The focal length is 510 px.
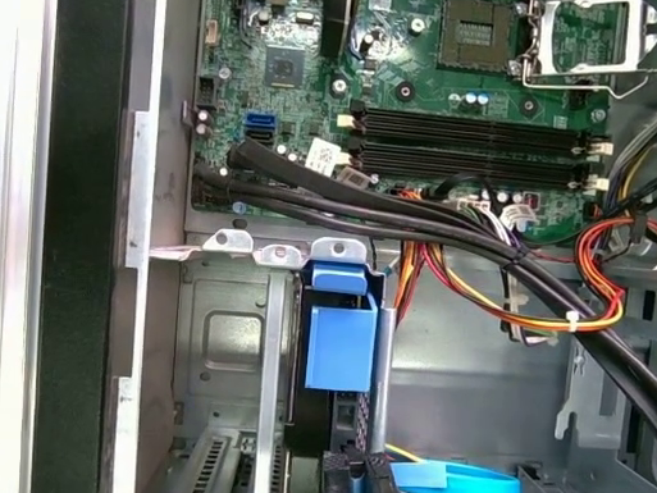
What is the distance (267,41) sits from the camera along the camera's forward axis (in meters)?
0.30

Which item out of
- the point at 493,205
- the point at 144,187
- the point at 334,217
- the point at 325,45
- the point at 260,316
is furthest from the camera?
the point at 260,316

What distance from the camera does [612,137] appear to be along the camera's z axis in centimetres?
32.0

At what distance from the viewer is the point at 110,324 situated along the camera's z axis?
0.459 ft

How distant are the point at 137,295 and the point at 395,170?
7.24 inches

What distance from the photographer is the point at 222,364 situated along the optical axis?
0.31m

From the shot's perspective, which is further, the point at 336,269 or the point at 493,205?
the point at 493,205

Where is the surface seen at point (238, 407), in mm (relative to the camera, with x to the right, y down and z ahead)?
(-56, 100, 310)

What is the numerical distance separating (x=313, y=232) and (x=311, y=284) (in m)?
0.14

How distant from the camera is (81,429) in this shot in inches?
5.43

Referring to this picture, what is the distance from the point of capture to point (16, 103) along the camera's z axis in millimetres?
304

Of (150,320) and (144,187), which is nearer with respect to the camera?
(144,187)

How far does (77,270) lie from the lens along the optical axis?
0.451 feet

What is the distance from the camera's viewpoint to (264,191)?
0.801 feet

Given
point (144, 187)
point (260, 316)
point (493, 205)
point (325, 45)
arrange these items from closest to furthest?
point (144, 187)
point (325, 45)
point (493, 205)
point (260, 316)

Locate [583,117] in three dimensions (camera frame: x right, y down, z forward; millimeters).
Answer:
(154, -78, 309)

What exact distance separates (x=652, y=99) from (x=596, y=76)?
0.140 feet

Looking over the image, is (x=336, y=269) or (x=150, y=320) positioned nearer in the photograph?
(x=336, y=269)

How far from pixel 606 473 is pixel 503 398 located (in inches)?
2.74

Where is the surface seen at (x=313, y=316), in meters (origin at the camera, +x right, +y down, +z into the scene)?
(-0.005, 0.022, 0.159)

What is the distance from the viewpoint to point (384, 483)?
13.0cm

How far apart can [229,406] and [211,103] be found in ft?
0.60

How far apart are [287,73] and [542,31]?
15.1 centimetres
